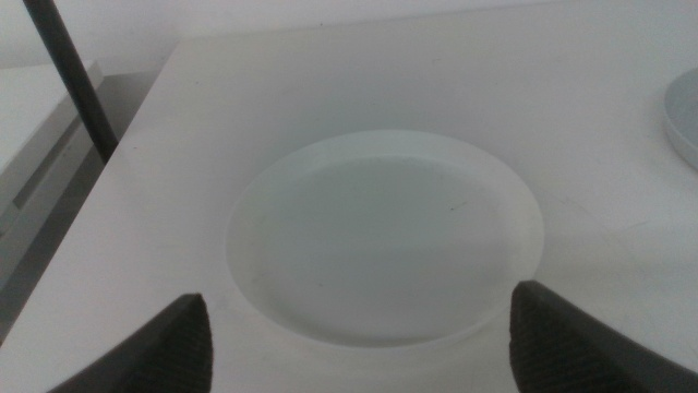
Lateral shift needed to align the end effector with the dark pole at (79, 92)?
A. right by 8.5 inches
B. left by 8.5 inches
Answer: B
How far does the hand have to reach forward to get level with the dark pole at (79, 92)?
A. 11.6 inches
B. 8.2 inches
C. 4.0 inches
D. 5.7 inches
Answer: A
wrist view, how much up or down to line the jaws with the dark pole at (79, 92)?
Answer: up by 0.3 inches
